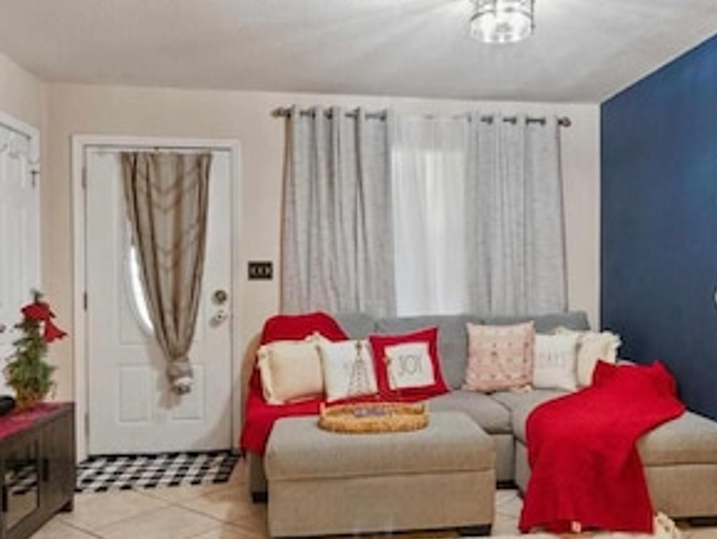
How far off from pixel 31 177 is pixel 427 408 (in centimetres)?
256

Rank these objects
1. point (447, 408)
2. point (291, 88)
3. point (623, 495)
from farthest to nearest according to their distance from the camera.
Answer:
point (291, 88), point (447, 408), point (623, 495)

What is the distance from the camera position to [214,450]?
458 centimetres

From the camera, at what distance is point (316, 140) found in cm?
449

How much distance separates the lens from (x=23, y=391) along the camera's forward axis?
3.42 meters

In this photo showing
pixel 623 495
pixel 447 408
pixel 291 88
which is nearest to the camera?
pixel 623 495

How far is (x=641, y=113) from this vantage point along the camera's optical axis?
4.06 meters

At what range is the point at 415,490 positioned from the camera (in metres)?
3.02

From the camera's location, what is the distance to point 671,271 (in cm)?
371

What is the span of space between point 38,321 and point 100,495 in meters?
0.96

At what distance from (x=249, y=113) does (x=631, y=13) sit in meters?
2.42

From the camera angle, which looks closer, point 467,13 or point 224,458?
point 467,13

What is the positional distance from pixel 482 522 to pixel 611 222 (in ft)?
7.57

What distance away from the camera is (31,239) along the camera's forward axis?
417 centimetres

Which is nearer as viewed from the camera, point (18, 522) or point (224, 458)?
point (18, 522)

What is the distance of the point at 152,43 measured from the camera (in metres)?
3.61

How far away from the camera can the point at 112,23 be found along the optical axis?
3337 millimetres

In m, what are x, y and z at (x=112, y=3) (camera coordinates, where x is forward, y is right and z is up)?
(3.09, -1.01, 1.12)

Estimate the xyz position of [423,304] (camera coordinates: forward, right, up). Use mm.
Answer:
(4580, 437, -221)

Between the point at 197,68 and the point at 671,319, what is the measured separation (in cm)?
295

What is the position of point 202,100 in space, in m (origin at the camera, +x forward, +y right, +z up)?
(4.51, -0.94, 1.05)

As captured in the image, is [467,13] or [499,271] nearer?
[467,13]

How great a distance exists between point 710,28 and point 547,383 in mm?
2071
